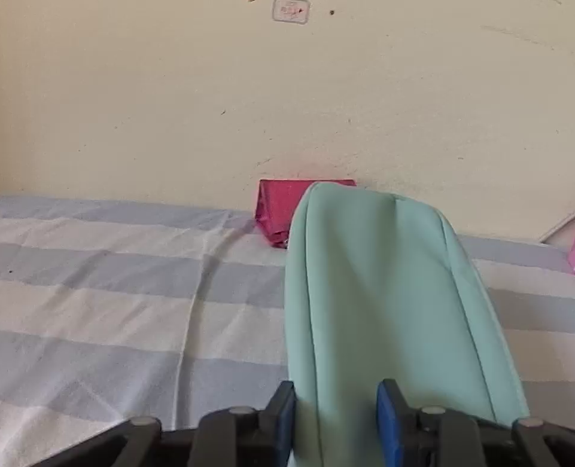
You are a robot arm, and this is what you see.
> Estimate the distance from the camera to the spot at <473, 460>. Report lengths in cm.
7.1 cm
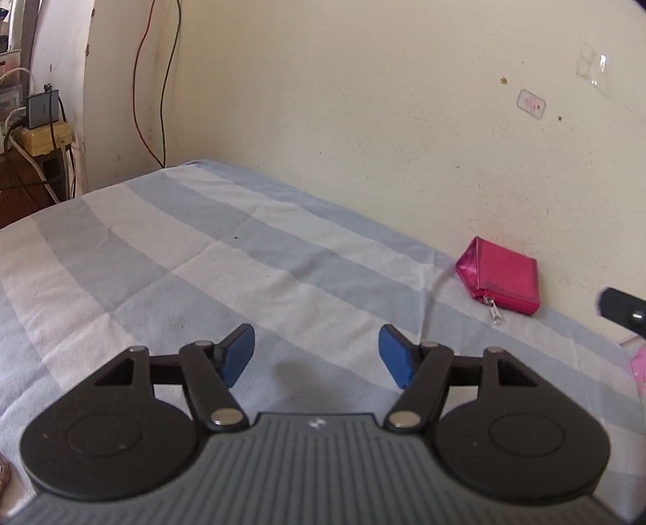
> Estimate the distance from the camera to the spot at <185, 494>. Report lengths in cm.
3.6 cm
